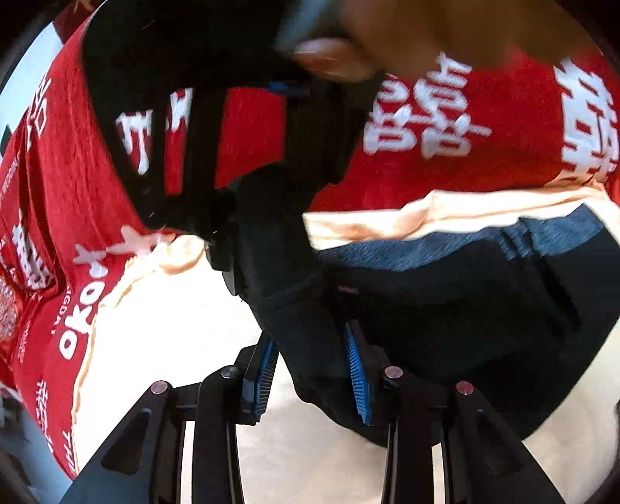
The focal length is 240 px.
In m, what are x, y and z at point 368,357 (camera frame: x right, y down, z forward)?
(0.023, 0.038, 0.091)

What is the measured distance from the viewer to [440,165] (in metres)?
0.248

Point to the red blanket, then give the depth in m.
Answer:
[446,182], 0.264 m

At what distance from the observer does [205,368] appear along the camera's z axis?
0.205m

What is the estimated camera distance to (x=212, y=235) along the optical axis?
0.093 meters

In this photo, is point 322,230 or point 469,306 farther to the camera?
point 322,230

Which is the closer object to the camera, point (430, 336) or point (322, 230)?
point (430, 336)

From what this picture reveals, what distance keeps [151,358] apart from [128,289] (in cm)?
14.8

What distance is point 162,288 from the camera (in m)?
0.288

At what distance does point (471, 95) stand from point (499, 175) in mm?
125

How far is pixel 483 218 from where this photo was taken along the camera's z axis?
25.5 cm

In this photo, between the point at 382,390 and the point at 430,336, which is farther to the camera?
the point at 430,336

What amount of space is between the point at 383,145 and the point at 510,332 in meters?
0.236

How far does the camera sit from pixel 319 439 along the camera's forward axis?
0.155m

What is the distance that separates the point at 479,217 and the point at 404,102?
0.175 meters

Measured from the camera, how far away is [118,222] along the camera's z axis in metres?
0.294

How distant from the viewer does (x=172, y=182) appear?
25.6 cm

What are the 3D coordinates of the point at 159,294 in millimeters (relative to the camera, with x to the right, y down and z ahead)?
(-211, 42, 283)

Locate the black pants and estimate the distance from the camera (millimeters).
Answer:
(465, 306), 169 millimeters

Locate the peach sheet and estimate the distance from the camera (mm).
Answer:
(174,310), 260 mm
